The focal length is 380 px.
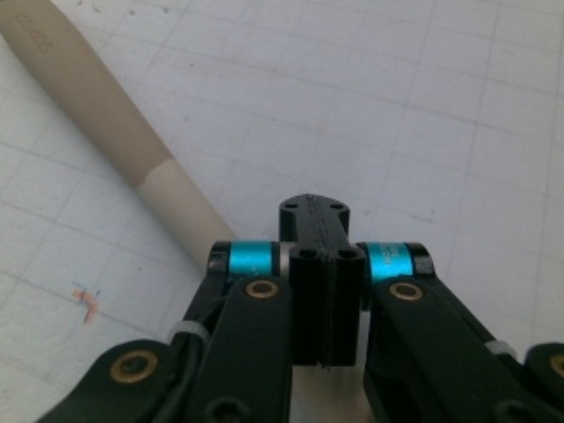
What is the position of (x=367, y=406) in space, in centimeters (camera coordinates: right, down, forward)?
(1.9, 4.4, 8.6)

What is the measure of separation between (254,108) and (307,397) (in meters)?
0.094

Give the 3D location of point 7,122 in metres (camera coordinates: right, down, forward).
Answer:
(-0.101, -0.033, 0.137)

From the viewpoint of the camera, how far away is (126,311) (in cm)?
10.9

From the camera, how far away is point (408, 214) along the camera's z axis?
118mm

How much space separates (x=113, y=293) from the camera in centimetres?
11.1

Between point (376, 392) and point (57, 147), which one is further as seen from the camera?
point (57, 147)

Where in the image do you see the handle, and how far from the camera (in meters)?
(103, 133), 0.124 meters

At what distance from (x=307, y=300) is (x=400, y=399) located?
23mm

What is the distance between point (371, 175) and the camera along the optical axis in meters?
0.123

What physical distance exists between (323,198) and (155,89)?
0.083 meters

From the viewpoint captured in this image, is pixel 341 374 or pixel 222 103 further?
pixel 222 103

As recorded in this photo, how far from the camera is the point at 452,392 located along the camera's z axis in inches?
1.88

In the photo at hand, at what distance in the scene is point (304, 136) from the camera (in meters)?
0.130

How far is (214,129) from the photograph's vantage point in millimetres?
133

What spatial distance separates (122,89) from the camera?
13.4 cm

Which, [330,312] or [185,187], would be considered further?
[185,187]

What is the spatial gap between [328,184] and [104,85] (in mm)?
83
